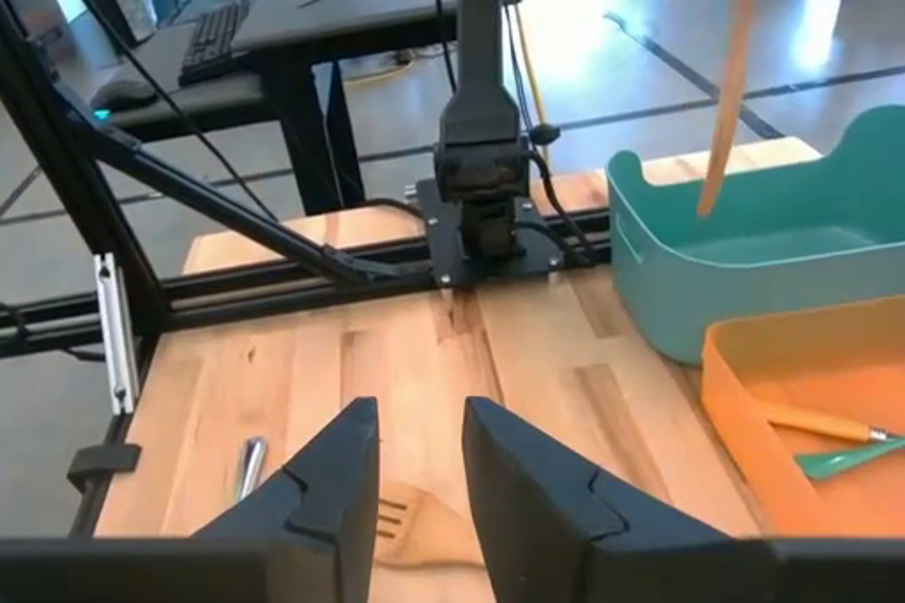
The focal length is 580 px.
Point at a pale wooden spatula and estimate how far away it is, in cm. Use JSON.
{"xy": [423, 536], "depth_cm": 39.1}
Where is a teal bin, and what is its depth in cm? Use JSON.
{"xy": [821, 236], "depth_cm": 54.9}
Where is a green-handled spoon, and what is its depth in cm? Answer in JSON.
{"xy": [821, 465], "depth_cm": 37.6}
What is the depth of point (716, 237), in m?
0.557
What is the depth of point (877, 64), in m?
2.575
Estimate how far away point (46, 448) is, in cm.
165.1
